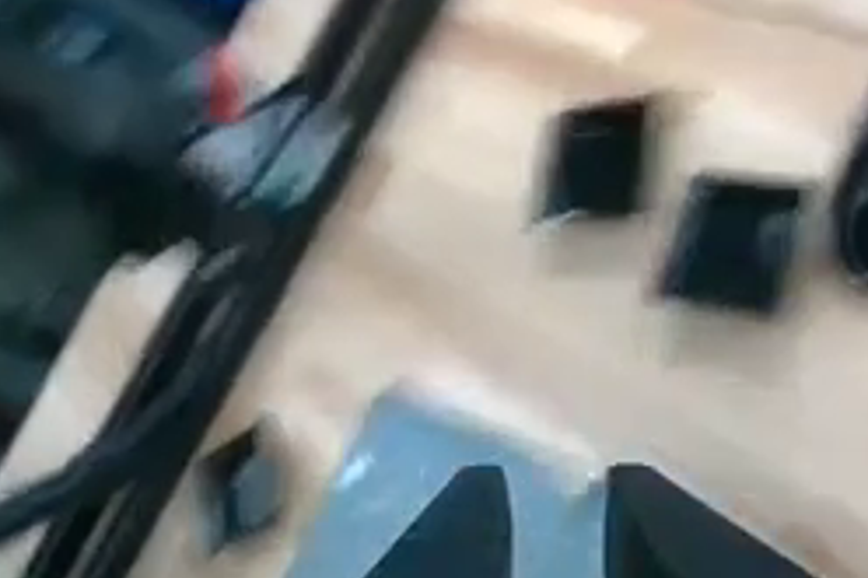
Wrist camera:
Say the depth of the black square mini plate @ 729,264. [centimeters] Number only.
49.4
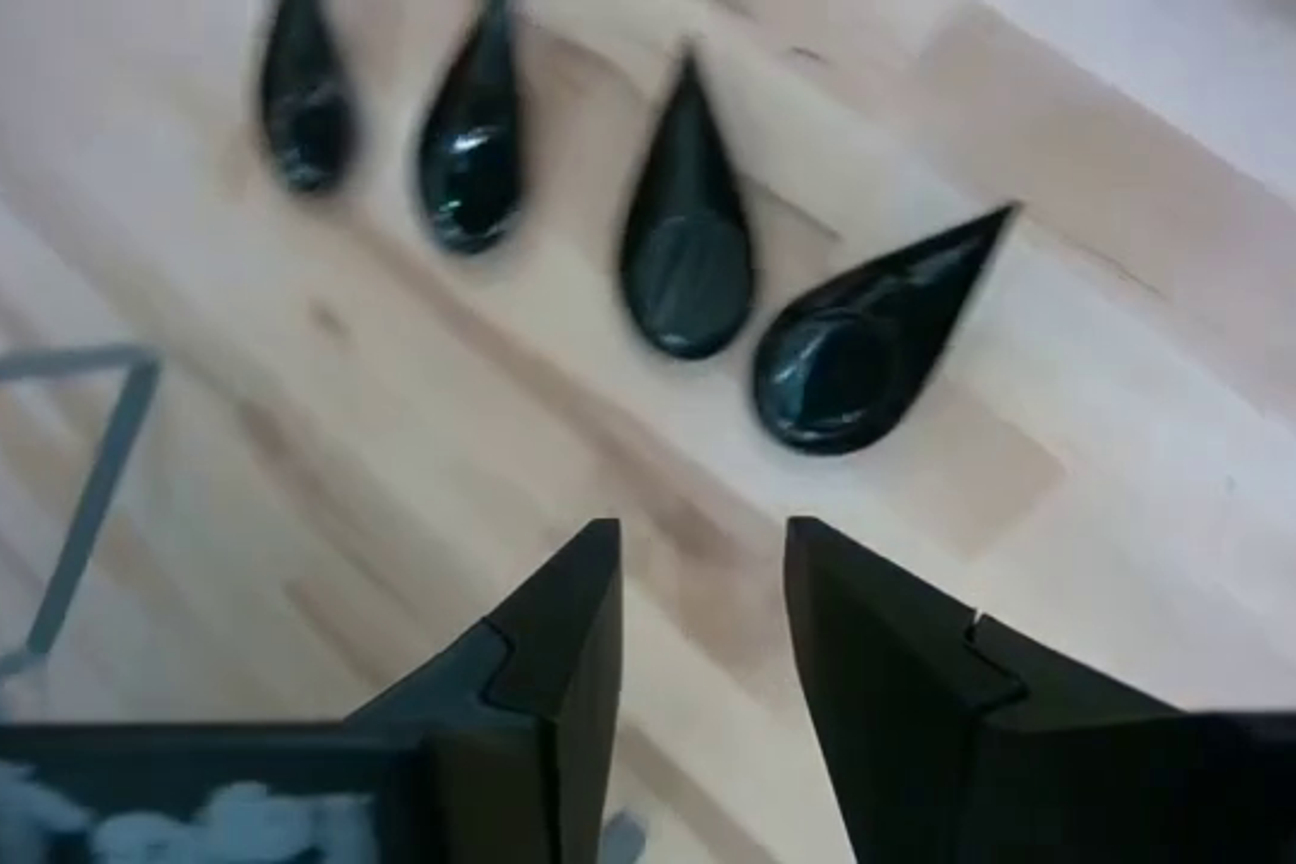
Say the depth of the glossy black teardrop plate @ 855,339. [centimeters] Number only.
23.4
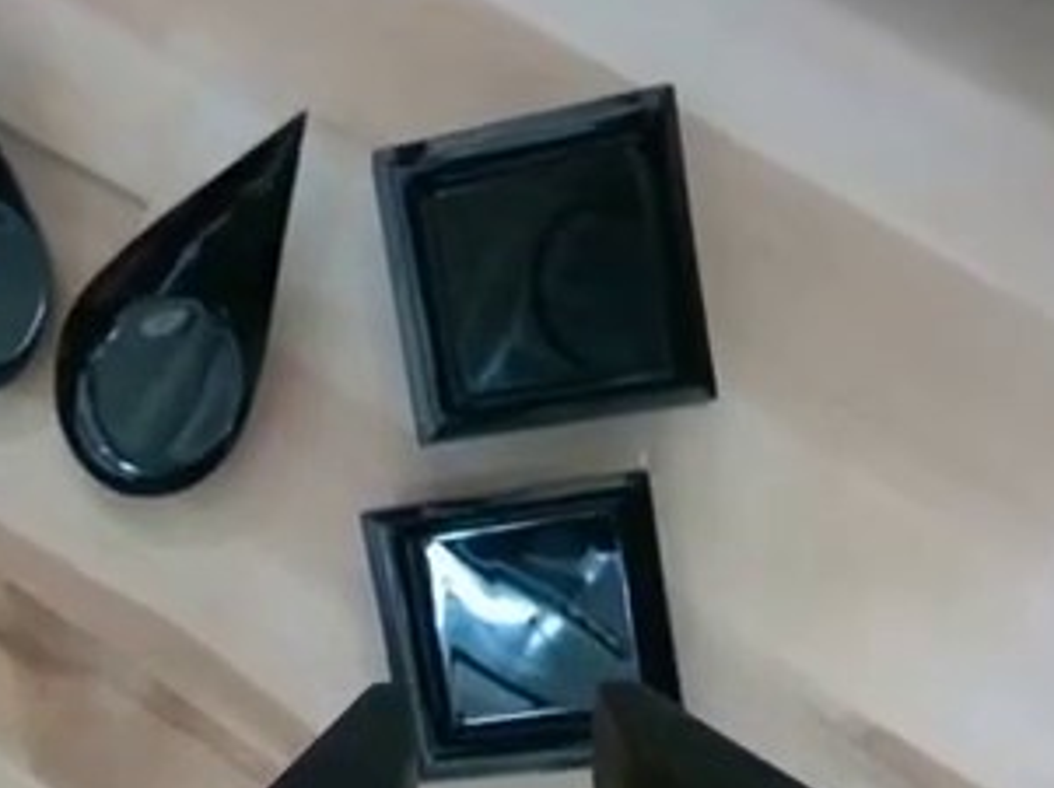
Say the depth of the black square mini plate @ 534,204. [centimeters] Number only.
23.4
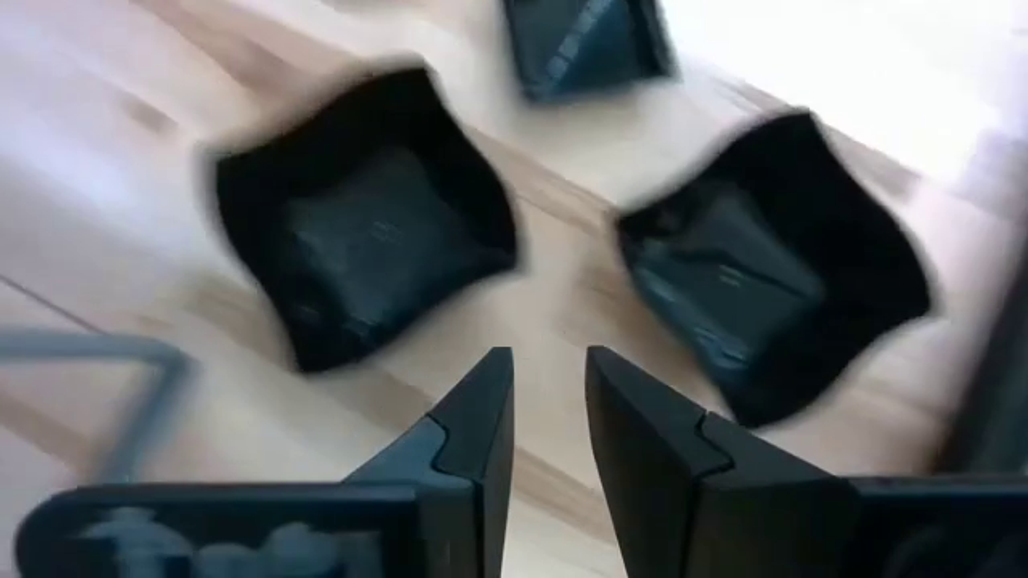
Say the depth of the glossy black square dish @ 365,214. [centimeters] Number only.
20.4
